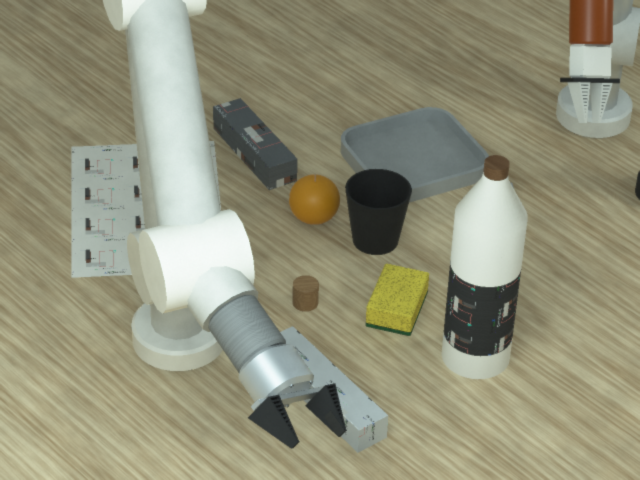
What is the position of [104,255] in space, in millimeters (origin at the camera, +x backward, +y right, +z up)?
(-2456, -294, -21)

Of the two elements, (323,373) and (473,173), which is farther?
(473,173)

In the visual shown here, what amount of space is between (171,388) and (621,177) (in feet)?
2.548

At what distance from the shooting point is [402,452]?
2.183 meters

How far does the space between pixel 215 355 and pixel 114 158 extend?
1.502ft

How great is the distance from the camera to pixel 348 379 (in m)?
2.222

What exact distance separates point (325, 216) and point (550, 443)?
48.7cm

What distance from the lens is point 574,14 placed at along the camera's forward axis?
2.331 meters

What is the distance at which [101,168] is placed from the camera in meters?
2.607

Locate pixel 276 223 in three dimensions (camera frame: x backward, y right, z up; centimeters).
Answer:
(-252.0, -6.1, 2.3)

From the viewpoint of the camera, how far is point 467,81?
2.806 m

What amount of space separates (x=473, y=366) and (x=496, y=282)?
141mm

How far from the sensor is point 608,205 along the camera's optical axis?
2.572 metres

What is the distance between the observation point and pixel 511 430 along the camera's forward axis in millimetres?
2217

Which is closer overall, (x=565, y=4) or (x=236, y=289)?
(x=236, y=289)

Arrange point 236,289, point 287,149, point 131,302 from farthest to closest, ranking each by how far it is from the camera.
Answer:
point 287,149
point 131,302
point 236,289

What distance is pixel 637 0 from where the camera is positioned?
3.005m

